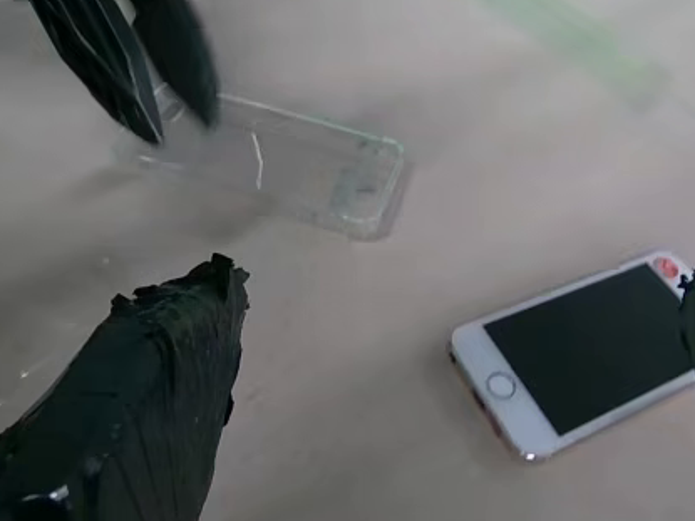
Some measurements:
The image puts pixel (392, 434) at a depth of 8.6 inches.
Between pixel (575, 69) and pixel (519, 208), the one that comes first in depth is pixel (519, 208).
The distance of pixel (575, 69) from pixel (519, 208) is about 5.2 inches.
From where the picture was taken, pixel (665, 173) is about 12.6 inches away.
Looking at pixel (198, 434) and pixel (607, 292), the camera sits closer to pixel (198, 434).
